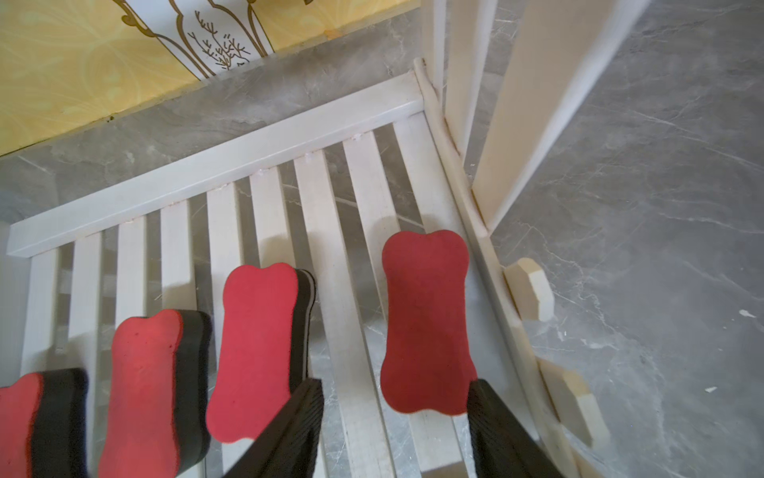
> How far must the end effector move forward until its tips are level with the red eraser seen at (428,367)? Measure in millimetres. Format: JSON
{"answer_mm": 15}
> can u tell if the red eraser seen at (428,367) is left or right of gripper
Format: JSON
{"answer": "right"}
